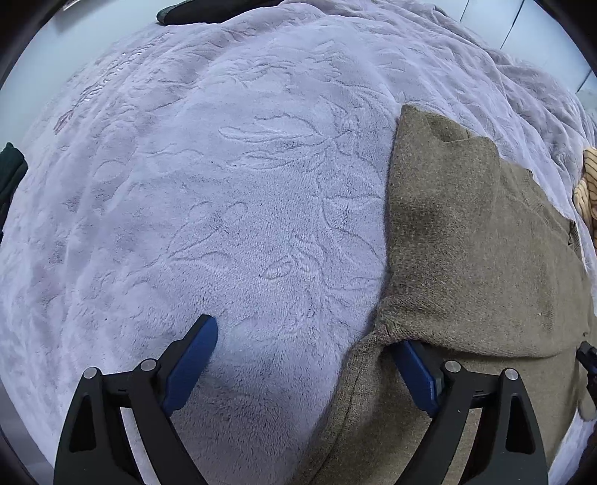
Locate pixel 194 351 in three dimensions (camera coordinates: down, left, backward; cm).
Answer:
(4.1, 4.3, -8.2)

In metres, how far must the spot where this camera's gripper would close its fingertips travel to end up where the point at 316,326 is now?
0.024

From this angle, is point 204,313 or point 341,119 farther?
point 341,119

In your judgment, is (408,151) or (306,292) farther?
(408,151)

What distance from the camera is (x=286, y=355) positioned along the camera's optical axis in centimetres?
10.2

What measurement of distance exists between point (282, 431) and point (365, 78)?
0.888 ft

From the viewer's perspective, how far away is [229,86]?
15.2cm

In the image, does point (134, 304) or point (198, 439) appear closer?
point (198, 439)

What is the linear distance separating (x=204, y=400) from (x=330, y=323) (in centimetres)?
7.5

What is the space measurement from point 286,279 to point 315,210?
0.041 meters

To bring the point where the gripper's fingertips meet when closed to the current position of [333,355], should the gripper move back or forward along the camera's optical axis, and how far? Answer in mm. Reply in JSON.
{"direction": "back", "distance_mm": 27}

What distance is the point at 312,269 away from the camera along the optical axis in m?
0.116

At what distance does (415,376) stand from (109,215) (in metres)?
0.195

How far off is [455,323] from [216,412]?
0.125m

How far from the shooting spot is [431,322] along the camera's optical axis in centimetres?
9.3

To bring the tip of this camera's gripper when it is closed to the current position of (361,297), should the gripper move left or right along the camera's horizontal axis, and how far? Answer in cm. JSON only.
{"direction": "right", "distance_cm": 3.2}

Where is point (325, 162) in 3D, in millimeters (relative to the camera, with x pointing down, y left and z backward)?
(-56, -16, -134)

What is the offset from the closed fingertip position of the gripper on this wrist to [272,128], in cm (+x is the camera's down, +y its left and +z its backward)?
(-11.9, 1.8, -0.9)

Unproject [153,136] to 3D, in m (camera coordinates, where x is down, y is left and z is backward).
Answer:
(-0.090, 0.113, -0.136)

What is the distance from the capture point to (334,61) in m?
0.168

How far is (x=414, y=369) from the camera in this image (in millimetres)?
75

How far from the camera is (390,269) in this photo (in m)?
0.119

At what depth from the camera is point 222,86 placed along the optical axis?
152 millimetres

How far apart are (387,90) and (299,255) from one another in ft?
0.573

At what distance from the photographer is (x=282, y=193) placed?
0.126 m

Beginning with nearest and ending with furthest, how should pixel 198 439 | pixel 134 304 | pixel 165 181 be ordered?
pixel 198 439 → pixel 134 304 → pixel 165 181

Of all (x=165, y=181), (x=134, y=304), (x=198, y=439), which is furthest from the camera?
(x=165, y=181)
